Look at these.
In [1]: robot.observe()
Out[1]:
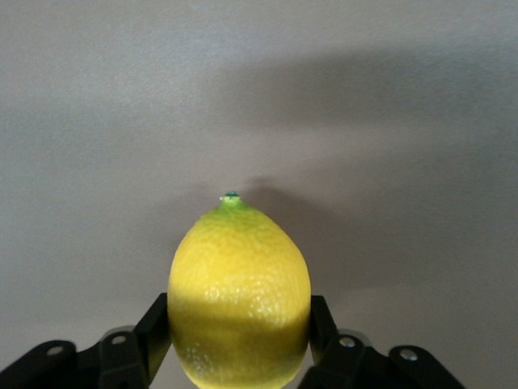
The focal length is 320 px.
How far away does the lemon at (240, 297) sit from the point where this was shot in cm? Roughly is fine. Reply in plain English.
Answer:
The depth of the lemon at (240, 297) is 12 centimetres.
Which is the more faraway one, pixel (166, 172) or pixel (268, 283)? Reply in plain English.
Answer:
Of pixel (166, 172) and pixel (268, 283), the camera is farther from pixel (166, 172).
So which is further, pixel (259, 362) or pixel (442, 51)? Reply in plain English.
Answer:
Between pixel (259, 362) and pixel (442, 51), the one lying at greater depth is pixel (442, 51).
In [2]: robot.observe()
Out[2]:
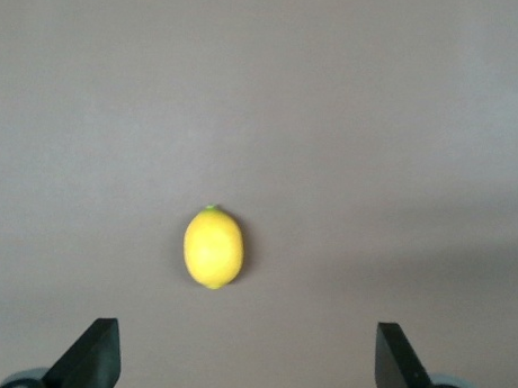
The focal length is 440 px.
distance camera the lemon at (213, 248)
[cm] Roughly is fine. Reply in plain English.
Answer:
In camera coordinates, the lemon at (213, 248) has a depth of 47 centimetres.
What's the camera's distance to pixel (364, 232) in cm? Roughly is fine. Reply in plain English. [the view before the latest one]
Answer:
Measured from the camera, pixel (364, 232) is 18 centimetres away.
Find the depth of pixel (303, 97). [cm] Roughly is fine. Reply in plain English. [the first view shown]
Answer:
The depth of pixel (303, 97) is 16 centimetres.
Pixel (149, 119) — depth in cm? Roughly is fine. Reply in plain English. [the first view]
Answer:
Measured from the camera, pixel (149, 119) is 17 centimetres away.
